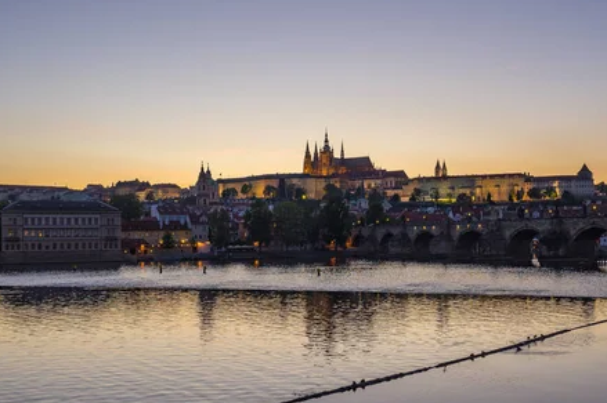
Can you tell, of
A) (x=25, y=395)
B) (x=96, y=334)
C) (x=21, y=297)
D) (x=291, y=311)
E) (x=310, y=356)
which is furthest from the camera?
(x=21, y=297)

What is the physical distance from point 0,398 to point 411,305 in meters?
32.9

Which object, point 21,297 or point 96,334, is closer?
point 96,334

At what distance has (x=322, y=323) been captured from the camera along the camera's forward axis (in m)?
46.0

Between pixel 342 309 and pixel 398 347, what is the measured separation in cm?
1731

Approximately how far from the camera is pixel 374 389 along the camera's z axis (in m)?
27.6

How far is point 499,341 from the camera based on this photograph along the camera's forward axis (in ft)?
125

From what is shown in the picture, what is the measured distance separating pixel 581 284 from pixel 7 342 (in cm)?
5003

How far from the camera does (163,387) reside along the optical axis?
28395mm

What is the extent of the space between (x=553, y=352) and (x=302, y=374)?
38.5ft

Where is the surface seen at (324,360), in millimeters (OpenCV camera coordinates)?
(843, 6487, 33233)

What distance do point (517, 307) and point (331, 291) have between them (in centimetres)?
1934

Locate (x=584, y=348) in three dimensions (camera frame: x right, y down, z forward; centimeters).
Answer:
(1238, 650, 3594)

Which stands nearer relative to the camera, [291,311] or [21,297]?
[291,311]

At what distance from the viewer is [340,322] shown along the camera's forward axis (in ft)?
153

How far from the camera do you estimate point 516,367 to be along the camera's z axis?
31354mm

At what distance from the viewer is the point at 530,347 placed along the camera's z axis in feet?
119

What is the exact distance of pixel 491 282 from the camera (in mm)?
77144

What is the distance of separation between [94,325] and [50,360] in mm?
12275

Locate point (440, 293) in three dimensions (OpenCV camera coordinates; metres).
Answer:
(10.88, 7.31, 65.02)

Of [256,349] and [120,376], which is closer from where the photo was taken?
[120,376]

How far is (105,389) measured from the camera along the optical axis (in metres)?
28.2

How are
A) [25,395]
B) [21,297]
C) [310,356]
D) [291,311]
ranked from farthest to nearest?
[21,297], [291,311], [310,356], [25,395]
